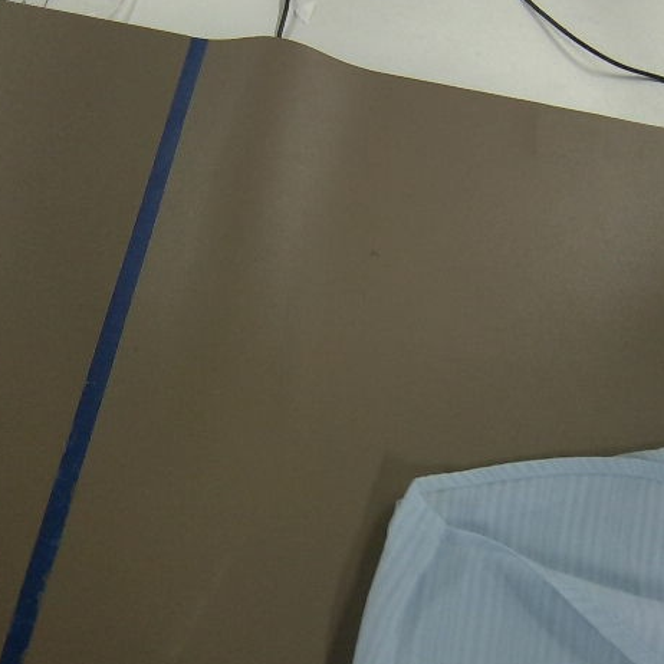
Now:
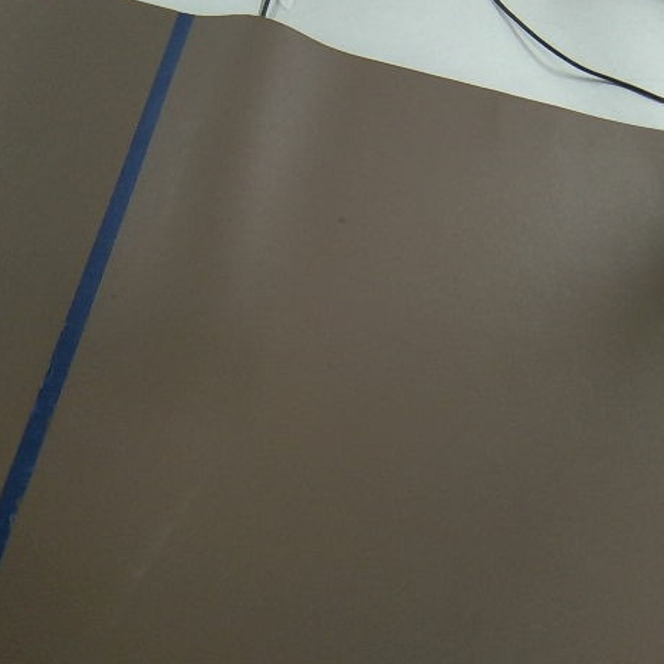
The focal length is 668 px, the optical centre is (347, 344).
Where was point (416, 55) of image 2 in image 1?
[442, 63]
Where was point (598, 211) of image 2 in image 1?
[651, 228]
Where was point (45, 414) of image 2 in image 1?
[69, 480]
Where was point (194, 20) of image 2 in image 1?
[208, 45]
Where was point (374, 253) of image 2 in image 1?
[410, 287]
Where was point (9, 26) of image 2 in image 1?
[17, 65]
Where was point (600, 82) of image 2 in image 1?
[640, 80]
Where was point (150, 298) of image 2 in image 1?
[174, 349]
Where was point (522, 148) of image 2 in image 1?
[564, 163]
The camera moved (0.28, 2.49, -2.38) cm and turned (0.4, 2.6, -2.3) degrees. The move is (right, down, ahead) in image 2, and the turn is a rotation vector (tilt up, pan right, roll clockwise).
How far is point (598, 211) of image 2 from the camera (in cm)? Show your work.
Match in image 1: (651, 228)
Lens distortion: small
Without the rotation = (651, 228) rotated by (-0.4, -2.6, 2.3) degrees = (619, 246)
Shift in y = 246 - 211 = 35 px
Pixels from centre = 246 - 344 = -98 px
Depth = (focal length * move down - pixels from centre * move ahead) / shift = (668 * 2.49 - (-98) * (-2.38)) / 35 = (1663.32 - 233.24) / 35 = 1430.08 / 35 = 40.9 cm
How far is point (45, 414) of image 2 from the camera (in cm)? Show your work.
Match in image 1: (69, 480)
Lens distortion: small
Without the rotation = (69, 480) rotated by (-0.4, -2.6, 2.3) degrees = (27, 476)
Shift in y = 476 - 414 = 62 px
Pixels from centre = 476 - 344 = 132 px
Depth = (focal length * move down - pixels from centre * move ahead) / shift = (668 * 2.49 - 132 * (-2.38)) / 62 = (1663.32 - (-314.16)) / 62 = 1977.48 / 62 = 31.9 cm
